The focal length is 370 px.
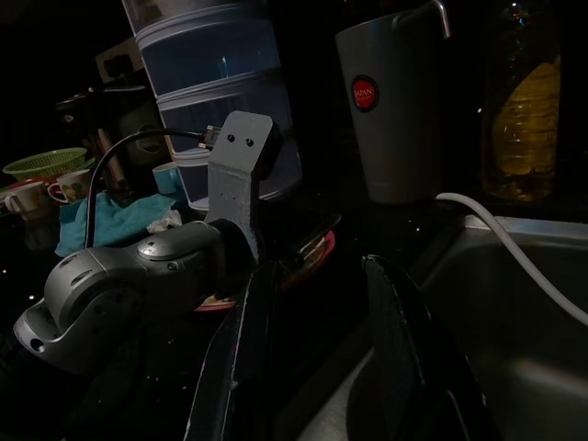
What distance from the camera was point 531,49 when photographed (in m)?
0.382

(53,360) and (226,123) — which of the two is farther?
(226,123)

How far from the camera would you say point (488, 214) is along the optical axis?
1.390 feet

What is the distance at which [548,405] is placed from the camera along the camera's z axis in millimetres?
403

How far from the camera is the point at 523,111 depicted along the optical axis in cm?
41.6

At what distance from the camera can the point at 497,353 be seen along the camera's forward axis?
43.4 cm

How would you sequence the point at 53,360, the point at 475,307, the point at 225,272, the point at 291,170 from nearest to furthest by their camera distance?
the point at 53,360, the point at 225,272, the point at 475,307, the point at 291,170

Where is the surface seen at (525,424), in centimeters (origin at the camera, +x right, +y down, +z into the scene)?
(25.4, 23.0, 39.8)

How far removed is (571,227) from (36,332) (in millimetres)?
479

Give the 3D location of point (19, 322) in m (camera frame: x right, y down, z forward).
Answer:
(-0.162, 0.065, 0.219)

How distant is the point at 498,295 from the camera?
1.351 ft

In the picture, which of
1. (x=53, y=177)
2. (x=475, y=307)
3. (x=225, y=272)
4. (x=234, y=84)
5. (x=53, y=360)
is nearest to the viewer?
(x=53, y=360)

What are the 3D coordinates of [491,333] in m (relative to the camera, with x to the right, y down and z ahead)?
(0.233, 0.142, 0.427)

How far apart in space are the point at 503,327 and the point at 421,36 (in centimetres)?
34.7

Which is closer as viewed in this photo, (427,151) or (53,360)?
(53,360)

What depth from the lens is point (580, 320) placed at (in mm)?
358

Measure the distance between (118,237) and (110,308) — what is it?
425mm

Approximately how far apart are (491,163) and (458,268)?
14.7 centimetres

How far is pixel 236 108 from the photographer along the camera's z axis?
22.56 inches

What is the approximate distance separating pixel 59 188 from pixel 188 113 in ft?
1.897

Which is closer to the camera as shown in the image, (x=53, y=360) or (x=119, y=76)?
(x=53, y=360)

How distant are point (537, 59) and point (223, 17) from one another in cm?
39.6

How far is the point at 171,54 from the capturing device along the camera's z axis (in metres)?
0.551
